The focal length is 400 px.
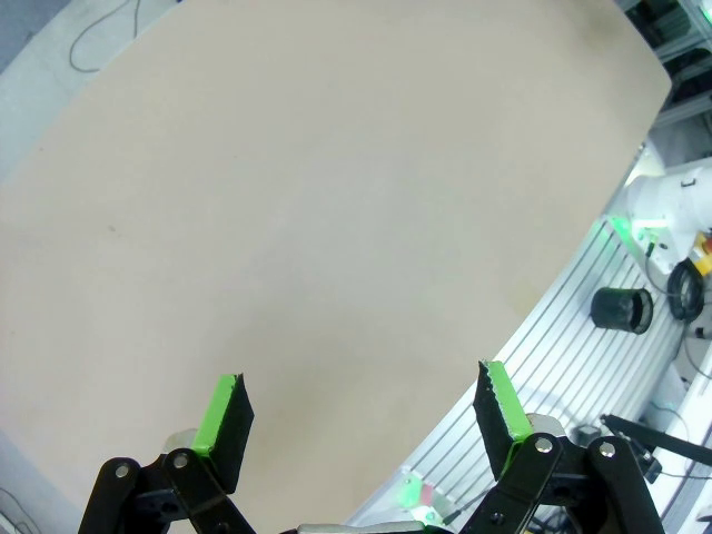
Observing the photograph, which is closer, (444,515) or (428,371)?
(428,371)

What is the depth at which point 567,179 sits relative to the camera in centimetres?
50.7

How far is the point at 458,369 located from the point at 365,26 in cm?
45.2

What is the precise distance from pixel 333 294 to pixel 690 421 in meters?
0.814

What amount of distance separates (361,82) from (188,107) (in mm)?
208

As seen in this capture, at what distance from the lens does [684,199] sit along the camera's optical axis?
55.2 cm

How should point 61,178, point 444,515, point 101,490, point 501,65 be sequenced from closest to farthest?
point 101,490 < point 61,178 < point 501,65 < point 444,515

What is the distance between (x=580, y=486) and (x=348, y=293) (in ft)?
1.222

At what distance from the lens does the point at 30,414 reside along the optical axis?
0.370 m

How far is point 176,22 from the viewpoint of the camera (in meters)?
0.409

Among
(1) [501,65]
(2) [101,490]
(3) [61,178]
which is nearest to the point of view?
(2) [101,490]

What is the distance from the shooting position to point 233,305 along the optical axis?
425 mm

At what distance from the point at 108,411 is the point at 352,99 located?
1.545 feet

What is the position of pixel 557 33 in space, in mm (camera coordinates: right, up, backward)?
(326, 385, -513)

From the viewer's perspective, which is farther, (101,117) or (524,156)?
(524,156)

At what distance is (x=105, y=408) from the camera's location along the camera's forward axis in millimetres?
393

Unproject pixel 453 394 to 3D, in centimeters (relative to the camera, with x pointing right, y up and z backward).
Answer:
(12.0, -14.9, -47.1)

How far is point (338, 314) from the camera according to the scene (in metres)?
0.446

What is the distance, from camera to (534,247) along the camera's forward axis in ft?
1.620

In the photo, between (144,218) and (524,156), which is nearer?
(144,218)

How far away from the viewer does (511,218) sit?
487 mm

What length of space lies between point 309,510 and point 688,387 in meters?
0.841

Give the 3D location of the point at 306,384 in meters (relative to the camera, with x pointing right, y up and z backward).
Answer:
(-0.055, -0.125, -0.439)
